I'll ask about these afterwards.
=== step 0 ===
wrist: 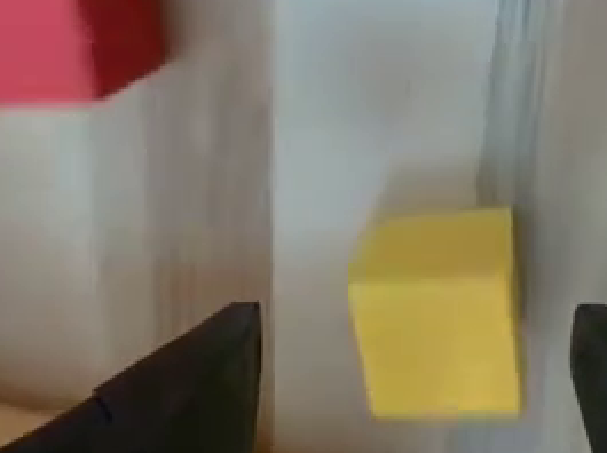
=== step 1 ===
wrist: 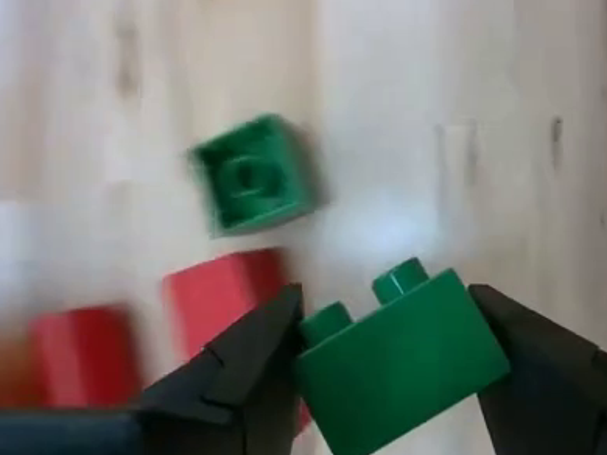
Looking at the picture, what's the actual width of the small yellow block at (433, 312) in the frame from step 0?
30 mm.
